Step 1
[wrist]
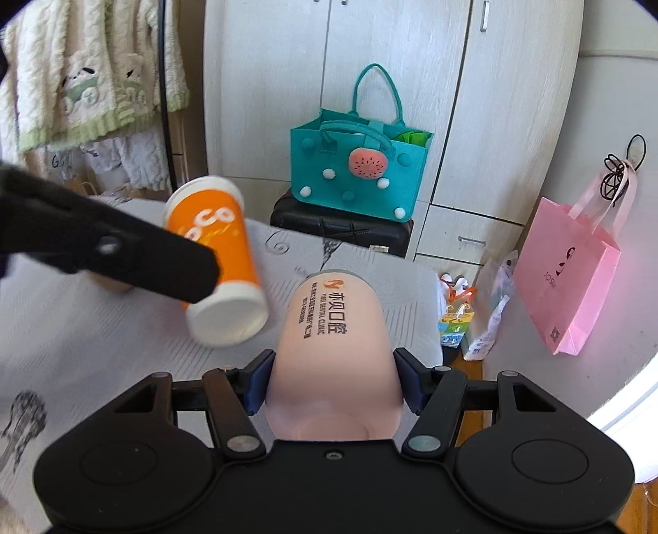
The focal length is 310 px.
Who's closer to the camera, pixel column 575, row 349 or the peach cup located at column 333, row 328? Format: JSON {"estimate": "peach cup located at column 333, row 328"}
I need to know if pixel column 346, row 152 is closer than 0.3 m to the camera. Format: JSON {"estimate": false}
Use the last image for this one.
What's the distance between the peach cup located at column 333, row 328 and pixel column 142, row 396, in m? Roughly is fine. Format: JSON {"estimate_m": 0.07}
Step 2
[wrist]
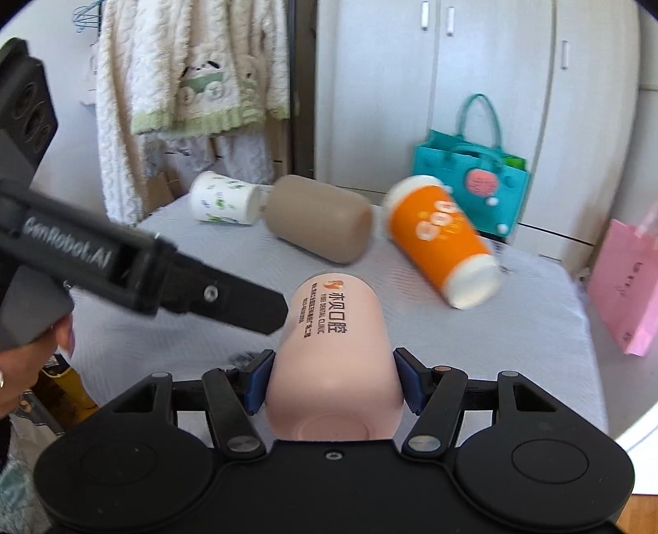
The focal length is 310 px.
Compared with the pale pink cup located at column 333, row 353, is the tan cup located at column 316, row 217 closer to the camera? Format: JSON {"estimate": false}
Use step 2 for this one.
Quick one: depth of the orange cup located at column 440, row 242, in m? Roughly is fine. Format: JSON {"estimate_m": 0.27}
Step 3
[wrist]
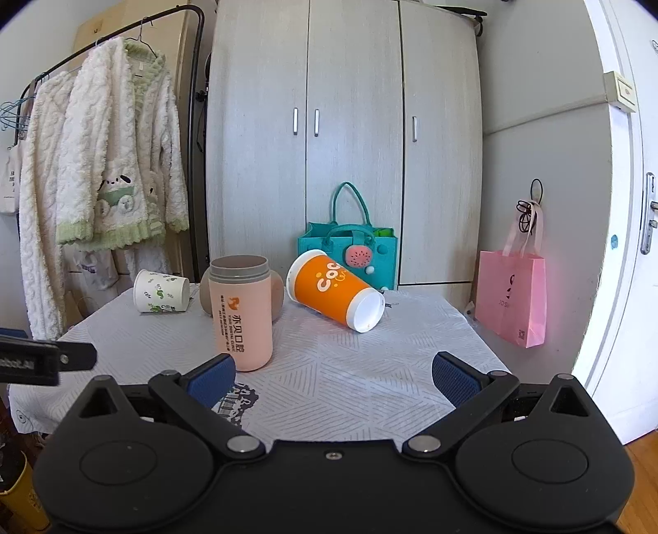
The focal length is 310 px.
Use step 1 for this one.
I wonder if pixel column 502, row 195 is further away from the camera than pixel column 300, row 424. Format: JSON {"estimate": true}
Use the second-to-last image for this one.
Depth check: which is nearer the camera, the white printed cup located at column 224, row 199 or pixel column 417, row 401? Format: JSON {"estimate": "pixel column 417, row 401"}
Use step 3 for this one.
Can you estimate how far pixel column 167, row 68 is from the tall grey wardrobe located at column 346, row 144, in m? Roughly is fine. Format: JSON {"estimate_m": 0.71}
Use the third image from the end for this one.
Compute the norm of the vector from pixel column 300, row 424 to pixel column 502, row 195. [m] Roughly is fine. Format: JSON {"estimate_m": 0.95}
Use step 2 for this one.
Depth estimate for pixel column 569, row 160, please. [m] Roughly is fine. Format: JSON {"estimate_m": 0.68}
